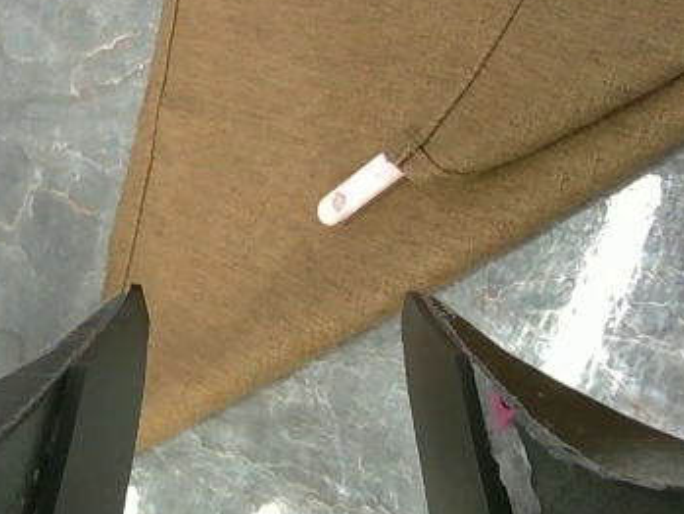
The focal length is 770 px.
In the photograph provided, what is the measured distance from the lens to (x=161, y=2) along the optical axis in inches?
15.30

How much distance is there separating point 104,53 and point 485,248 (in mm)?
271

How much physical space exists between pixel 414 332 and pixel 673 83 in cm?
12.5

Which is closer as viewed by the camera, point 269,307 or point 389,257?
point 389,257

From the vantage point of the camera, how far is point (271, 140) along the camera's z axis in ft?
1.092

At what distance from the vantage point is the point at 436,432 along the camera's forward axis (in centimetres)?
12.5

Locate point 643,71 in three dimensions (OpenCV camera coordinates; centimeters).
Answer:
(8.3, -5.1, 21.5)

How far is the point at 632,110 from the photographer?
0.224 m

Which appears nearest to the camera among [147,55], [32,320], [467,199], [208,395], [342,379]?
[467,199]

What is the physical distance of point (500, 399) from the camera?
0.095 meters

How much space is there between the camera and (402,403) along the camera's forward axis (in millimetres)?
293

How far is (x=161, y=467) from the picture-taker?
1.276 feet

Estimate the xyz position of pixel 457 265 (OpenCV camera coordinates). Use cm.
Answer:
(3.9, 0.3, 26.5)

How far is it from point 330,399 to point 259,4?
0.572 ft

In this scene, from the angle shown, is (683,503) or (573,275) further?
(573,275)

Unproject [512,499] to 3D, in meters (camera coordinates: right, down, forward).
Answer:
(0.018, 0.026, 0.086)

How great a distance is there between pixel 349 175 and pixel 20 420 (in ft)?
0.754

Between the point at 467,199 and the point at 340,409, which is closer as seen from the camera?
the point at 467,199

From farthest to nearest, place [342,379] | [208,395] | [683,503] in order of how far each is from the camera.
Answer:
1. [208,395]
2. [342,379]
3. [683,503]

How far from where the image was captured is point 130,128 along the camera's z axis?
1.332 feet

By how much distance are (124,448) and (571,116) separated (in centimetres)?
16.2

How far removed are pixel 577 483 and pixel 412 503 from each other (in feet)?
0.768

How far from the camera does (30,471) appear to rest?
0.265 feet
